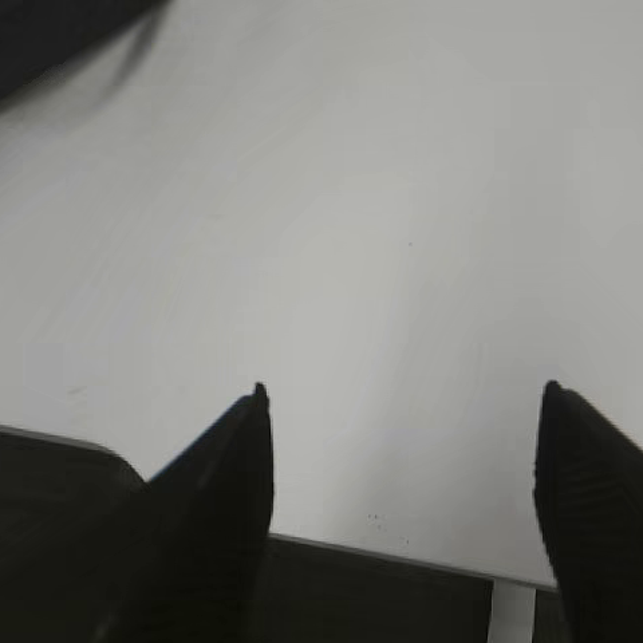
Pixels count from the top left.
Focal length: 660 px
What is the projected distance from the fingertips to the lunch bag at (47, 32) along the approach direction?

About 14 in

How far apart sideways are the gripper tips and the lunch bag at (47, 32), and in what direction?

9 in left

